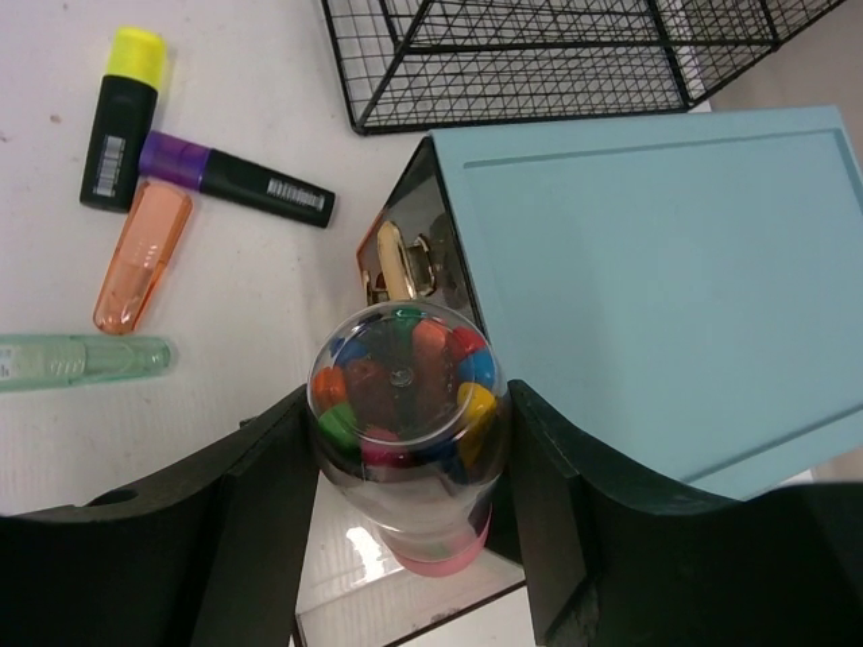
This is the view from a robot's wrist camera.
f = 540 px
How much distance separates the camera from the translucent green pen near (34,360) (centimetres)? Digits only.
24.9

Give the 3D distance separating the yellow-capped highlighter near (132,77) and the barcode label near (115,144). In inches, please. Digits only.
1.6

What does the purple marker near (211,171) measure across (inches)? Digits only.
1.0

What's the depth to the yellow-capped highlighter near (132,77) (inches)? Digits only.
11.2

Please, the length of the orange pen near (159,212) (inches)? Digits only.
3.3

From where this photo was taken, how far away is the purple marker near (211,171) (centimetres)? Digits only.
29.1

